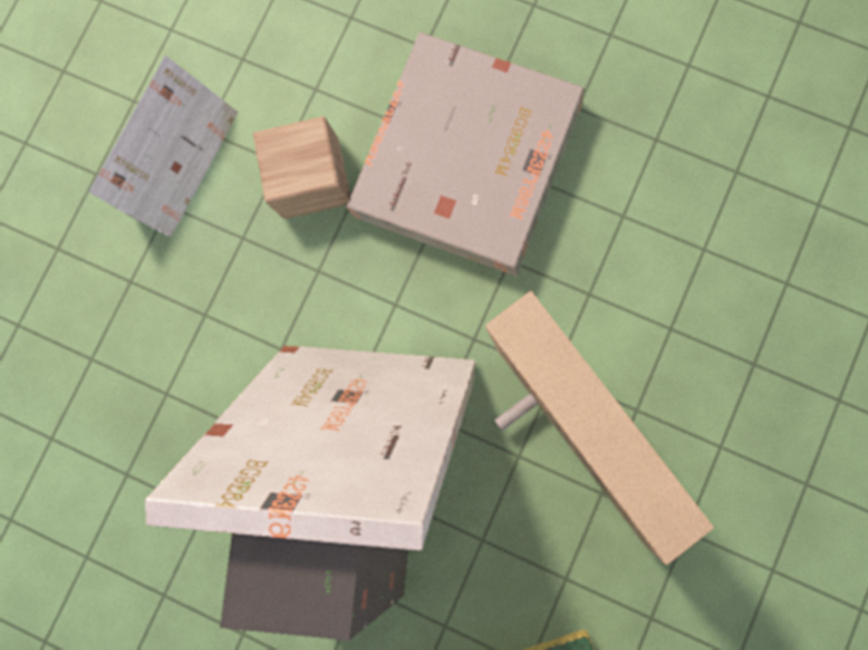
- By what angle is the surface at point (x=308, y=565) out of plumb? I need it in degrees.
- 90°
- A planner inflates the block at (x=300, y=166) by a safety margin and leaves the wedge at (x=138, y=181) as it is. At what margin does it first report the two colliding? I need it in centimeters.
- 3.2 cm
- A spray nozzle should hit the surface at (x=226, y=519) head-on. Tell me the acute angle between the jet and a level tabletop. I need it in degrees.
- 65°
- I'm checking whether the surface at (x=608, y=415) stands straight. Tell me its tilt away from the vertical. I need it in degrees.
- 90°
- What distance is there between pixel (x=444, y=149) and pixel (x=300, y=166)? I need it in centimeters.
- 8.3 cm
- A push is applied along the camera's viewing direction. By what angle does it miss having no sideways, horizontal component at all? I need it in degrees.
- 10°
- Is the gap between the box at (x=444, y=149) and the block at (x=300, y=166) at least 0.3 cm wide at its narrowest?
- yes
